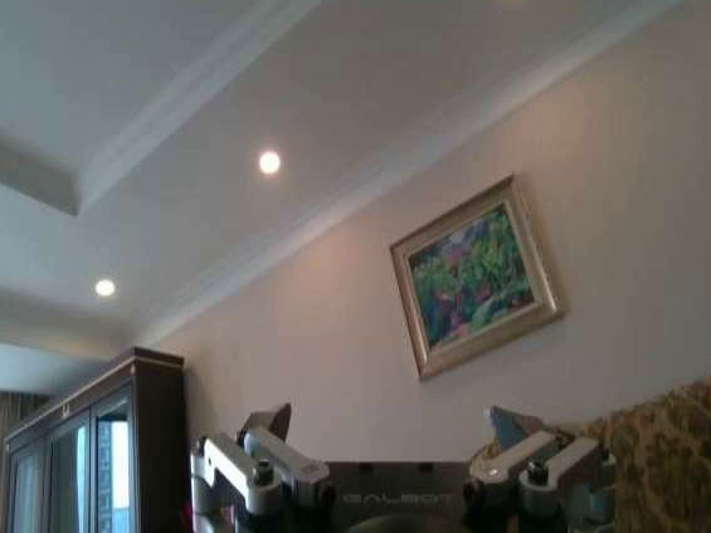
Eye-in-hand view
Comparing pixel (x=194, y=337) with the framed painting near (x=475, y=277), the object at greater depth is pixel (x=194, y=337).
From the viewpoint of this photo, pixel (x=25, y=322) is 3.00 metres away.
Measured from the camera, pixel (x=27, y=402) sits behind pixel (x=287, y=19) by 1.81 metres.
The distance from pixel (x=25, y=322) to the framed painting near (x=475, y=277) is 3.16 metres.
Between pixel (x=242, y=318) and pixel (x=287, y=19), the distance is 1.66 metres.
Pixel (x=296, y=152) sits 2.50 metres from the camera.
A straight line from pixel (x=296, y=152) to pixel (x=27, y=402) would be 3.24 metres long.
